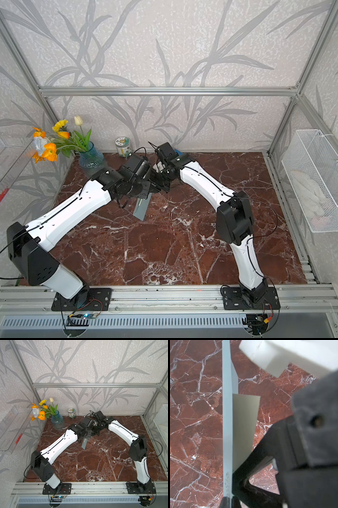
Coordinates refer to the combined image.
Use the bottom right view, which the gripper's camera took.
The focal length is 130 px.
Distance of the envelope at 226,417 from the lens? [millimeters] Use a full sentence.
The envelope at 226,417 lies at roughly 74 mm from the camera.
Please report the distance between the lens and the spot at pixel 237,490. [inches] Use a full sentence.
From the lens, the spot at pixel 237,490 is about 4.1 in away.
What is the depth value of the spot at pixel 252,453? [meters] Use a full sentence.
From the lens, the spot at pixel 252,453 is about 0.090 m away.
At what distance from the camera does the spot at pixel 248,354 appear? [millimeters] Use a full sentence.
Seen from the camera, the spot at pixel 248,354 lies at a depth of 89 mm.
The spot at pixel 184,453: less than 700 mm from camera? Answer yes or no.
Yes
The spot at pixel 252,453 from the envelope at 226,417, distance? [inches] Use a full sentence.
A straight line from the spot at pixel 252,453 to the envelope at 226,417 would be 1.2 in long.
